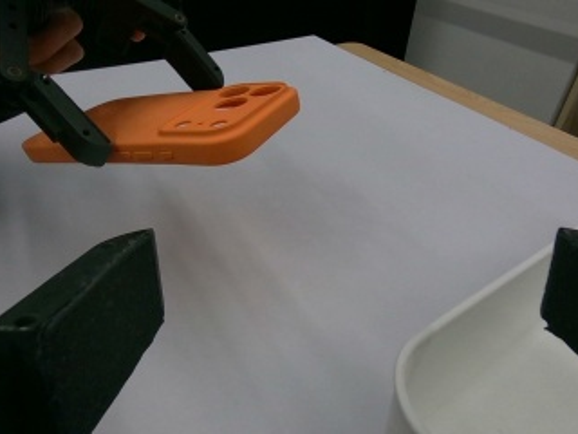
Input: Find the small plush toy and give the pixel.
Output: not in this picture
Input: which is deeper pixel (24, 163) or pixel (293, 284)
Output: pixel (24, 163)
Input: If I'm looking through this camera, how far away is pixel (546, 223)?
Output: 11.9 in
